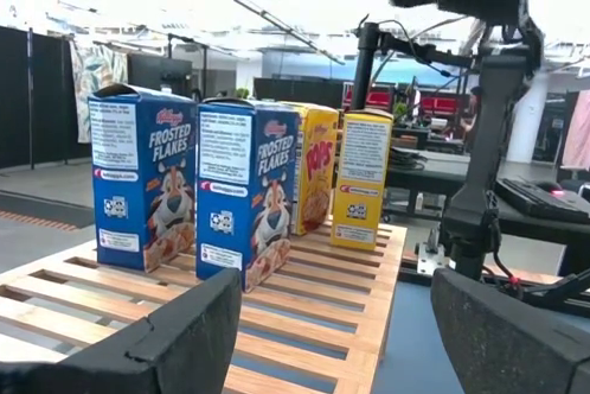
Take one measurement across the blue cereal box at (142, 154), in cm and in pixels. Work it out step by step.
True span ~ 12.2 cm
Opposite edges: (142, 89), (142, 269)
Span in pixels = 269 - 89 = 180 px
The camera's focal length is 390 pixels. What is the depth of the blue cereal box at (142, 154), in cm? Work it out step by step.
Depth = focal length * true span / span in pixels = 390 * 12.2 / 180 = 26.4 cm
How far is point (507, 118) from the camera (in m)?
0.62
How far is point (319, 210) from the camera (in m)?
0.40
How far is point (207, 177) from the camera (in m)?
0.25
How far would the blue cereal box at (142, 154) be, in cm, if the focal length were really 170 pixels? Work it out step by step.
Depth = focal length * true span / span in pixels = 170 * 12.2 / 180 = 11.5 cm
